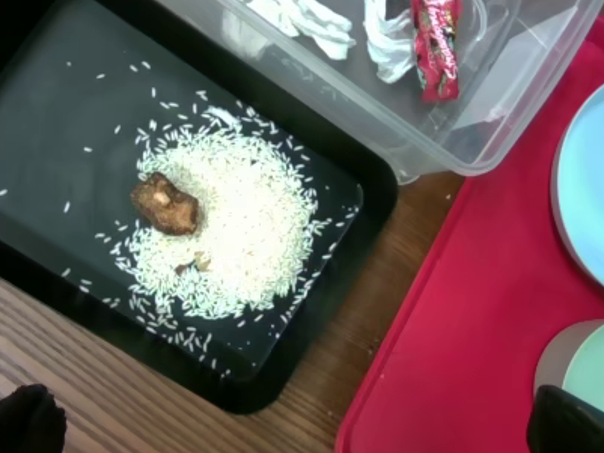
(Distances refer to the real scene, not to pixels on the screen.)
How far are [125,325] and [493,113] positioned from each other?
265mm

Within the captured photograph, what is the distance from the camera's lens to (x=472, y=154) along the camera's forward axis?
0.280 meters

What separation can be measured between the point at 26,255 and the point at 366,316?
0.765 ft

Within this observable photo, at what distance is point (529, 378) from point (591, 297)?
0.082m

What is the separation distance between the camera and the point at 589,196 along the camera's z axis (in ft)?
1.254

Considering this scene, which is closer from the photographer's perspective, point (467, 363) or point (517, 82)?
point (517, 82)

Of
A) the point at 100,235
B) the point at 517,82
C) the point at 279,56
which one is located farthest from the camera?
the point at 100,235

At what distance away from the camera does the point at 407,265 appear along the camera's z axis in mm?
360

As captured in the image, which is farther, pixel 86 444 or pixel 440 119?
pixel 440 119

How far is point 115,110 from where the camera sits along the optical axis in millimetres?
323

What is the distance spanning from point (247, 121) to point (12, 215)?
0.165 metres

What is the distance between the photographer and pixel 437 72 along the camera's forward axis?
0.332 m

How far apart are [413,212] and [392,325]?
0.276ft

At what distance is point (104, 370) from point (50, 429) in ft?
0.818

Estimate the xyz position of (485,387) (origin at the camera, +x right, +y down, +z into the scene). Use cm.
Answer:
(13.9, 12.2, 36.6)

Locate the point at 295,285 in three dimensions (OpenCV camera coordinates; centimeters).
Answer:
(-0.4, 4.1, 34.0)

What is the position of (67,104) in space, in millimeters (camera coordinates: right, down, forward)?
(-154, -80, 318)

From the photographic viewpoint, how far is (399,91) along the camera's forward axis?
35.7 cm

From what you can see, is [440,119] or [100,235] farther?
[440,119]

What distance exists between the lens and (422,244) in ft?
1.190

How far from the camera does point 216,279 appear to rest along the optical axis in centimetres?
33.0

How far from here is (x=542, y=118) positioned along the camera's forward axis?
1.256 ft

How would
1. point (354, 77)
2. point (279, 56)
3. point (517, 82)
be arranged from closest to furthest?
point (279, 56)
point (517, 82)
point (354, 77)
